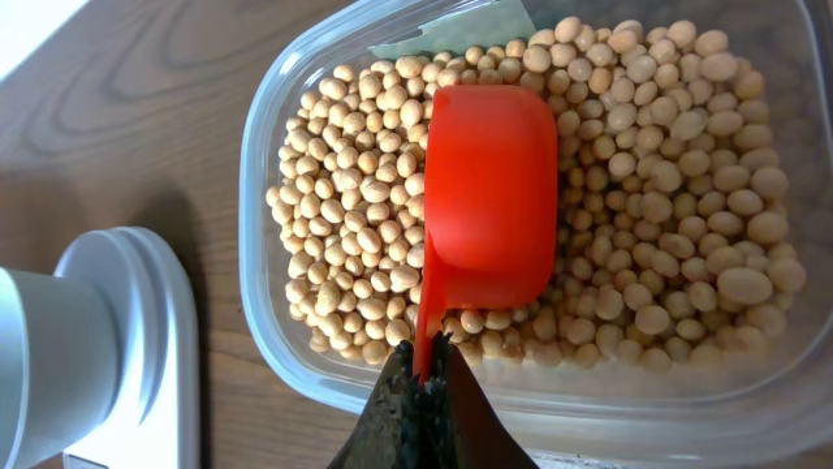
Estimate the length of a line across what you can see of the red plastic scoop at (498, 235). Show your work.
Actual size ≈ 3.2 cm
Edges: (426, 231), (554, 239)
Size in the image = √((554 - 426)² + (239 - 231)²) = 128 px
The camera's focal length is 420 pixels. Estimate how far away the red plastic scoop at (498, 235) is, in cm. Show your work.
Distance from the camera = focal length × actual size / size in the image = 420 × 3.2 / 128 = 10.5 cm
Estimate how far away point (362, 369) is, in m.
0.126
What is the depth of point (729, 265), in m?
0.094
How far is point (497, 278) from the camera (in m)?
0.102
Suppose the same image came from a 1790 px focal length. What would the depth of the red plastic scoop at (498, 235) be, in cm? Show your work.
Distance from the camera = focal length × actual size / size in the image = 1790 × 3.2 / 128 = 44.8 cm
